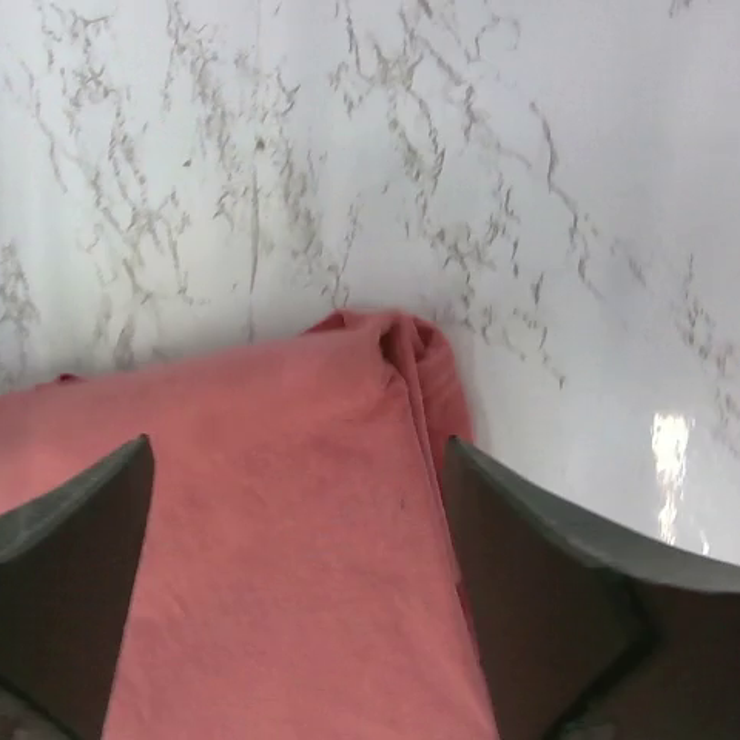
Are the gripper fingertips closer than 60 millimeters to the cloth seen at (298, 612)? No
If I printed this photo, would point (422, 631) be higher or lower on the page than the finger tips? Lower
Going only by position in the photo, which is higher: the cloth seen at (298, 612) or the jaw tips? The jaw tips
